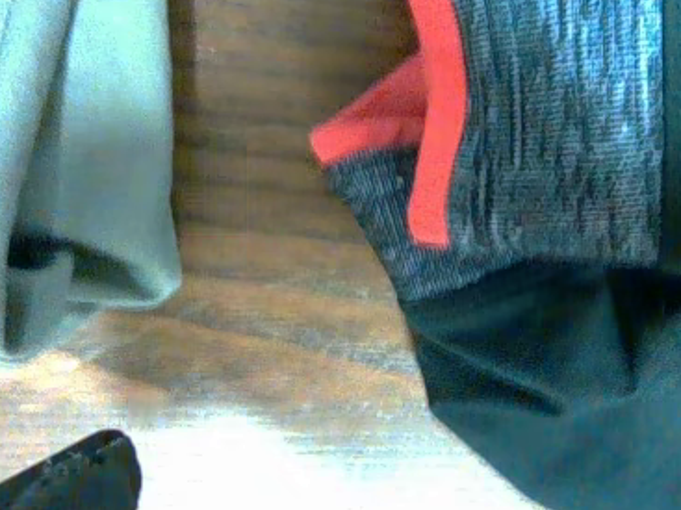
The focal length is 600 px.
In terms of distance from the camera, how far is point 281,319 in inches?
6.45

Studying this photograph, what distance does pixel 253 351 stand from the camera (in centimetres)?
16.4

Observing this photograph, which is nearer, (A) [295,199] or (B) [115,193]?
(B) [115,193]

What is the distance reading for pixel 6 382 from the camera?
0.162 meters

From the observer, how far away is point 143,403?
0.163m

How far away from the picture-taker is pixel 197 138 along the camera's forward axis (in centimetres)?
16.5

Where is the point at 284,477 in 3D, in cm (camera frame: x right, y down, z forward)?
(-1.4, 5.9, 16.3)

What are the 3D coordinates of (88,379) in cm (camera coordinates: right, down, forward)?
(-6.3, 3.1, 16.3)

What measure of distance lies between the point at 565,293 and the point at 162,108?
4.37 inches

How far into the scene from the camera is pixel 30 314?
12.9 centimetres

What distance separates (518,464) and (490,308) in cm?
4.6

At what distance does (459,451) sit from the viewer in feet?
0.540

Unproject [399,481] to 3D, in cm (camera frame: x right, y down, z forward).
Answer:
(1.7, 6.2, 16.4)

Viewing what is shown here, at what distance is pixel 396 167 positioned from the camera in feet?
0.472

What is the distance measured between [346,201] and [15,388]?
94 millimetres

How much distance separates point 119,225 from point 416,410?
8.8cm

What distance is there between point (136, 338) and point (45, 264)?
0.116 ft

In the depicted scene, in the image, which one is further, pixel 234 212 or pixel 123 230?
pixel 234 212

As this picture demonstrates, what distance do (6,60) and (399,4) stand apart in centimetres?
9.6

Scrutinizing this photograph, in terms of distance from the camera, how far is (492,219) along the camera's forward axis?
123 millimetres

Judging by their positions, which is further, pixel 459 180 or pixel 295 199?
pixel 295 199
